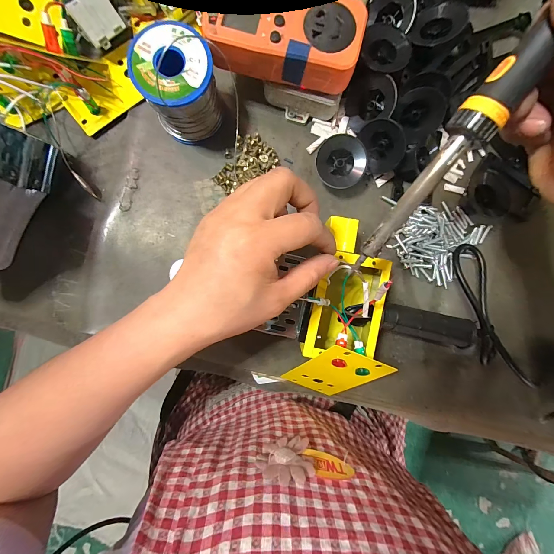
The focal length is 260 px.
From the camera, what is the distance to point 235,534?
125 mm

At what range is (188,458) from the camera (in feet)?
0.580

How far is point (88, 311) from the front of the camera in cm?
25.6

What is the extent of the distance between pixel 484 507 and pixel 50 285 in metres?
1.629

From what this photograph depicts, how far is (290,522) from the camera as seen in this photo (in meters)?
0.135

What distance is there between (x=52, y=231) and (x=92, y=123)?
115mm

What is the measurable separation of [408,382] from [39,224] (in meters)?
0.410

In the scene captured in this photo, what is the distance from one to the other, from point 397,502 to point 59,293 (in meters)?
0.326

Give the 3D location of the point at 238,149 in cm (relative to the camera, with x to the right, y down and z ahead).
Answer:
(-3.9, -13.1, 26.4)

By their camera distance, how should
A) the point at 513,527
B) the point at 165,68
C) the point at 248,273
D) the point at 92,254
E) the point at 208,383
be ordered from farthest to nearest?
the point at 513,527 → the point at 208,383 → the point at 92,254 → the point at 165,68 → the point at 248,273

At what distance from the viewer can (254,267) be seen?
0.138m

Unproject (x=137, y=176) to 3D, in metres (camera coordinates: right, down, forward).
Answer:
(-0.142, -0.102, 0.262)

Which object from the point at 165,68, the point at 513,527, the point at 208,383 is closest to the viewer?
the point at 165,68

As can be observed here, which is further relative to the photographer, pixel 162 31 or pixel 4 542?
pixel 162 31

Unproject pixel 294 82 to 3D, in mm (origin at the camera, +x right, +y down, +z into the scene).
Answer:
(15, -173, 228)

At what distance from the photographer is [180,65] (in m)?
0.204

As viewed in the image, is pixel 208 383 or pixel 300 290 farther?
pixel 208 383

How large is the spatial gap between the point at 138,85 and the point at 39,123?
0.132m

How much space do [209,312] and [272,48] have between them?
21.3 centimetres

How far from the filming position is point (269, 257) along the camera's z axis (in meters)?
0.142

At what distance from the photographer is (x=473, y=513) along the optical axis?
1.046 metres

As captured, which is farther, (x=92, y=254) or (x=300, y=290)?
(x=92, y=254)

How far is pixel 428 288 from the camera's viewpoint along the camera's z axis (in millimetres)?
274
